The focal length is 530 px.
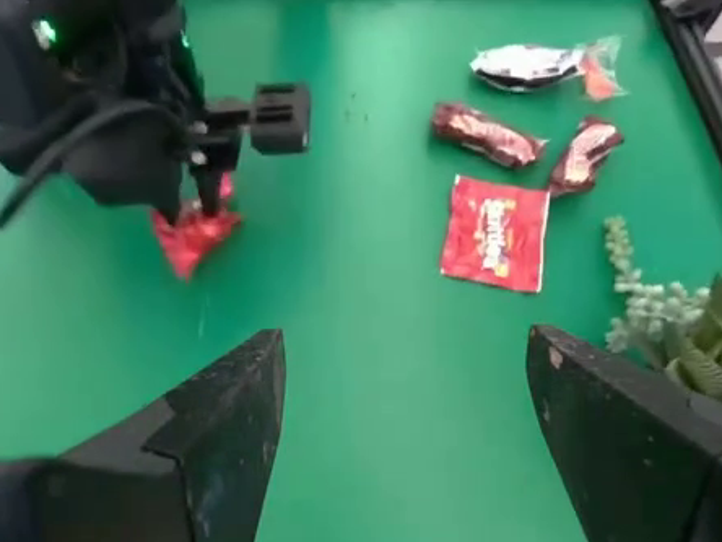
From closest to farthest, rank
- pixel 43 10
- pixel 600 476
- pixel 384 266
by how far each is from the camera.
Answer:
1. pixel 600 476
2. pixel 43 10
3. pixel 384 266

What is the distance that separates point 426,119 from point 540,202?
0.403 feet

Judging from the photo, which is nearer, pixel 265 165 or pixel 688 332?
pixel 688 332

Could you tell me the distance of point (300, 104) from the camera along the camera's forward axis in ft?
1.055

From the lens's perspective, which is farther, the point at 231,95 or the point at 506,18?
the point at 506,18

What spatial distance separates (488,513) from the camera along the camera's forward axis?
1.035 ft

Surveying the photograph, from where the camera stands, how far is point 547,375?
0.097m

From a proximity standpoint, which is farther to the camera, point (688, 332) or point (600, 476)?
point (688, 332)

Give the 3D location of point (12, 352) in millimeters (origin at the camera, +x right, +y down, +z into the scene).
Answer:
(-231, 54, 346)

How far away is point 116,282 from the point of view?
0.373 meters

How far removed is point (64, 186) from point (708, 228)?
0.503 metres

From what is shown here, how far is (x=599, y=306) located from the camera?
0.382 m

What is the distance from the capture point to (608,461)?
3.11 inches

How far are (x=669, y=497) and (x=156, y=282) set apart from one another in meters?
0.359

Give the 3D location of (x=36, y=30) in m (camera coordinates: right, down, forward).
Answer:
(-0.120, -0.089, 0.193)

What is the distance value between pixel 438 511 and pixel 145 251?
0.872 ft

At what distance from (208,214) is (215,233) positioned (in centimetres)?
1.5

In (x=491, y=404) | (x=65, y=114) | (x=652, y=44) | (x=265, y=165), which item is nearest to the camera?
(x=65, y=114)

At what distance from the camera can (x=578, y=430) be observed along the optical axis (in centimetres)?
8.7

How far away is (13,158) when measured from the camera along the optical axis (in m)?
0.235

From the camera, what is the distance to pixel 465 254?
393mm

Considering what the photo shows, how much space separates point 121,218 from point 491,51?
34.3 centimetres

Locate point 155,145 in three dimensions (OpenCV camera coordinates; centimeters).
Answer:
(-10.3, -6.3, 26.3)
